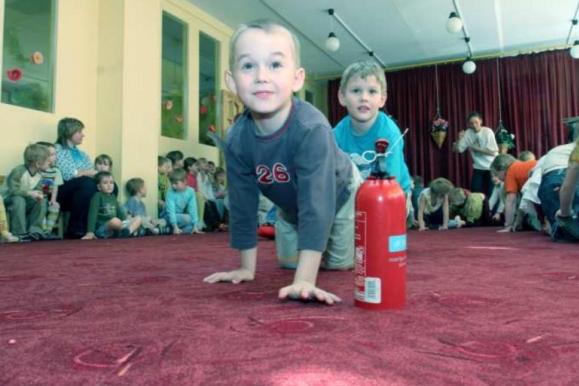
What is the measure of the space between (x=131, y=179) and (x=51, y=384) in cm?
423

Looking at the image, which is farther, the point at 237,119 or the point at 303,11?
the point at 303,11

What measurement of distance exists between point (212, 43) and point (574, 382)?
260 inches

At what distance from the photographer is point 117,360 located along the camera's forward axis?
663mm

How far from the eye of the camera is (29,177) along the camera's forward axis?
12.4 ft

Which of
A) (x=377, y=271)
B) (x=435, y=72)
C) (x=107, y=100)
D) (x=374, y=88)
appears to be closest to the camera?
(x=377, y=271)

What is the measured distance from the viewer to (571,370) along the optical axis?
1.99 feet

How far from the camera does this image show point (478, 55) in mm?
7987

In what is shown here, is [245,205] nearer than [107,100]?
Yes

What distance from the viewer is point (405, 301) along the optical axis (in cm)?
102

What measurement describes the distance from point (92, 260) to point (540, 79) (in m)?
7.93

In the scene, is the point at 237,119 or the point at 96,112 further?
the point at 96,112

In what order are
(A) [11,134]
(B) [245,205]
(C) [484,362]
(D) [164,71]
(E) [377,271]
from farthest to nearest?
(D) [164,71]
(A) [11,134]
(B) [245,205]
(E) [377,271]
(C) [484,362]

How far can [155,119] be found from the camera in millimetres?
5089

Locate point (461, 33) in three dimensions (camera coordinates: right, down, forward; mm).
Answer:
(2502, -2332, 6887)

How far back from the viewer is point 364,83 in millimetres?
2003

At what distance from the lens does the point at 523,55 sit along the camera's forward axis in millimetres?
7888

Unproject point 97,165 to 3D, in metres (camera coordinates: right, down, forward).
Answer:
(-1.78, -0.25, 4.42)

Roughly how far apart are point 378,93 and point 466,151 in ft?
22.2

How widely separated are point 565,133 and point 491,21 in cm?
259

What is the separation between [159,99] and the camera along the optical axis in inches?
208

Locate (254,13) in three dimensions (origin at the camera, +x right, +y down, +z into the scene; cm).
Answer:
(-47, -240, 630)

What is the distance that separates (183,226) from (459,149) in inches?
173
